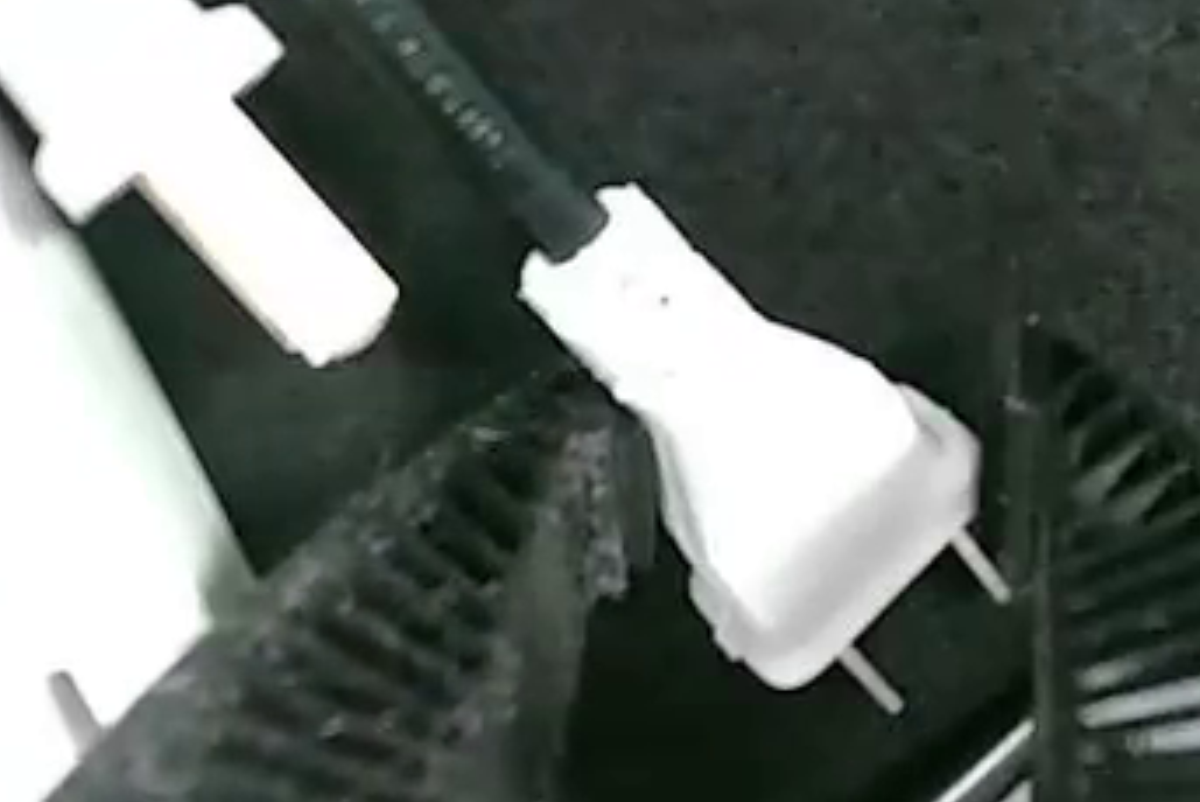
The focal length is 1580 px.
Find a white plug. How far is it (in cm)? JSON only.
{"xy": [820, 481], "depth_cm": 11.6}
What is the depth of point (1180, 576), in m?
0.100
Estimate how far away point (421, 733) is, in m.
0.093
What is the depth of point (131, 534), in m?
0.103
